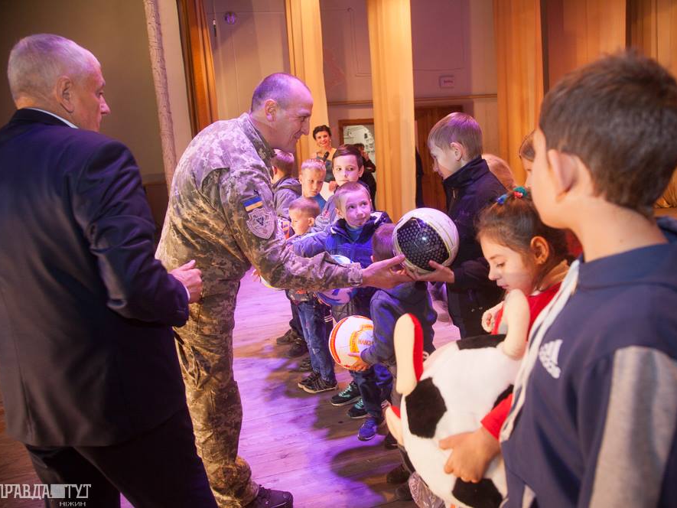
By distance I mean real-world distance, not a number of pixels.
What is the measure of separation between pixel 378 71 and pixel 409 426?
22.6 feet

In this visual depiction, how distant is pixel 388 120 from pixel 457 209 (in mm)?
5417

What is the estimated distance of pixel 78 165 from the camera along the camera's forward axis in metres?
1.20

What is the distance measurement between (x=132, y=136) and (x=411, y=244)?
7.57 m

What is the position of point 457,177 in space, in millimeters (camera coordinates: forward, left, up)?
(2124, -510, 331)

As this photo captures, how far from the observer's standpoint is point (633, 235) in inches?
27.5

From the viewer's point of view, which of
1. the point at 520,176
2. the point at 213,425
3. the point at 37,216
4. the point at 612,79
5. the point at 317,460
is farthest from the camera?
the point at 520,176

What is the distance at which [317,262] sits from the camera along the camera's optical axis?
196cm

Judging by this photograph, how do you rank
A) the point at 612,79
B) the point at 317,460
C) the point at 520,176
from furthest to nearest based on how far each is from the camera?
the point at 520,176
the point at 317,460
the point at 612,79

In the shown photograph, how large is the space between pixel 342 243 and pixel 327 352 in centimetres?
88

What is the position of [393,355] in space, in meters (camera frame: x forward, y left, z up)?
(2.06, -0.23, -0.42)

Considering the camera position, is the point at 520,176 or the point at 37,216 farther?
the point at 520,176

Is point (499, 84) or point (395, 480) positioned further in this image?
point (499, 84)

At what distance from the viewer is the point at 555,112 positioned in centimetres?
74

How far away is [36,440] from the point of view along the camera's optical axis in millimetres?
1300

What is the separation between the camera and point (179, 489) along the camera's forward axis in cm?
141

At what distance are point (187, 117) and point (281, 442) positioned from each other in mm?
5612

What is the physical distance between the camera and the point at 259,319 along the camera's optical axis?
467 cm

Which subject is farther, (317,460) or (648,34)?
(648,34)

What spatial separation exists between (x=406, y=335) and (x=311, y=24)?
647cm

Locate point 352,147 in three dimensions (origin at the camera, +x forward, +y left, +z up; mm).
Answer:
(3996, -111, 863)

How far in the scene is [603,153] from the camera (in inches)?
27.0

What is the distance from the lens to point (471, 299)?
2.12m
